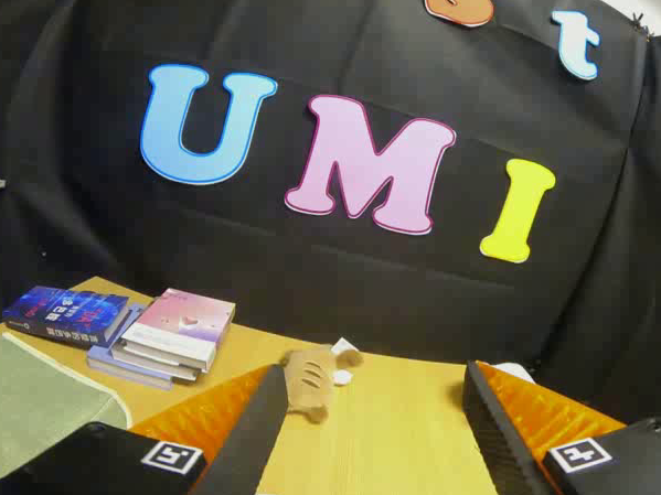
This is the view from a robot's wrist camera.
the spot at pixel [659, 63] depth (from camera)	62.5 cm.
the spot at pixel [422, 205] distance from lens	85.4 cm.
the spot at pixel [647, 178] depth from viewpoint	73.7 cm.
the spot at pixel [545, 93] observed depth	76.4 cm.
lens-to-spot at pixel [385, 20] distance	74.2 cm.
distance from camera to the spot at pixel [651, 142]	70.8 cm.
the spot at pixel [417, 216] distance from lens	86.2 cm.
